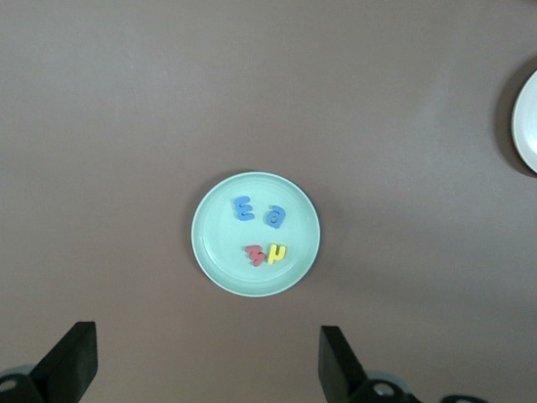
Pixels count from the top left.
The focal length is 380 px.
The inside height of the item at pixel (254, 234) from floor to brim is 22 mm.
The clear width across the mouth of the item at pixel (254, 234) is 190 mm.
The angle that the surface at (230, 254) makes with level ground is 2 deg.
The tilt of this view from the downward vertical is 11 deg.
